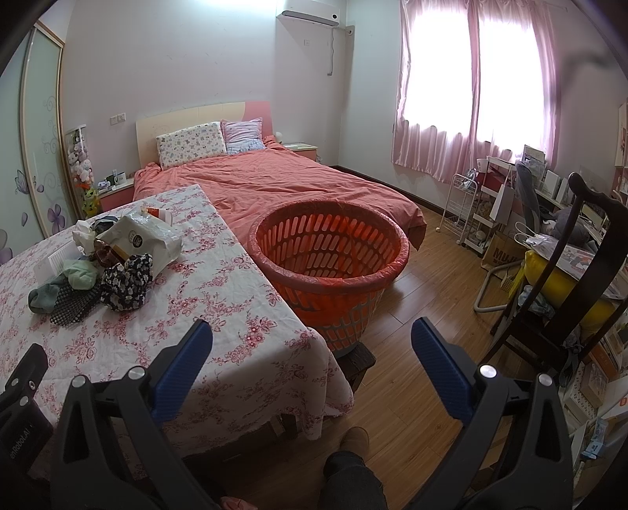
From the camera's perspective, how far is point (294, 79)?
7.757 feet

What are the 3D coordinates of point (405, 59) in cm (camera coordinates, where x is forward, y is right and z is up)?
(184.1, 102.1, 216.0)

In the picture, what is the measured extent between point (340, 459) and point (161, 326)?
24.45 inches

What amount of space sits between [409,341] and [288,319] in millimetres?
1014

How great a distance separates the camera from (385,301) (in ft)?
4.201

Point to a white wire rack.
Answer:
(463,212)

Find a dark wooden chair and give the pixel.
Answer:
(557, 283)

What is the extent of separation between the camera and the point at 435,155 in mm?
2103

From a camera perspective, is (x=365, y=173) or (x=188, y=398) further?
(x=365, y=173)

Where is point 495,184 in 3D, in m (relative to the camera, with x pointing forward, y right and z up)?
(1.403, 1.402, 0.551)

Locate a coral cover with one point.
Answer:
[275,184]

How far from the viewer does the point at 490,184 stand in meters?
1.433

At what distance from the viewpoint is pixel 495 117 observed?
1.400m

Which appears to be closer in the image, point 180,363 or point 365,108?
point 180,363

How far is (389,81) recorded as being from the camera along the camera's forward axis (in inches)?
86.53

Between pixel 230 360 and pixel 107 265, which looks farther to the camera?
pixel 107 265

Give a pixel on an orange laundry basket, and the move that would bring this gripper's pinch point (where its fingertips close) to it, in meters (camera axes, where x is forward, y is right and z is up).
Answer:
(330, 255), offset (0.455, 0.041, 0.038)

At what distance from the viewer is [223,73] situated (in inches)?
74.63

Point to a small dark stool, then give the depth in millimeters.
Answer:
(359,359), 503 millimeters

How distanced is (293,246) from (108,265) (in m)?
0.389

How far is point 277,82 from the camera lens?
7.520ft

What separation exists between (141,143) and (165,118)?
33.7cm
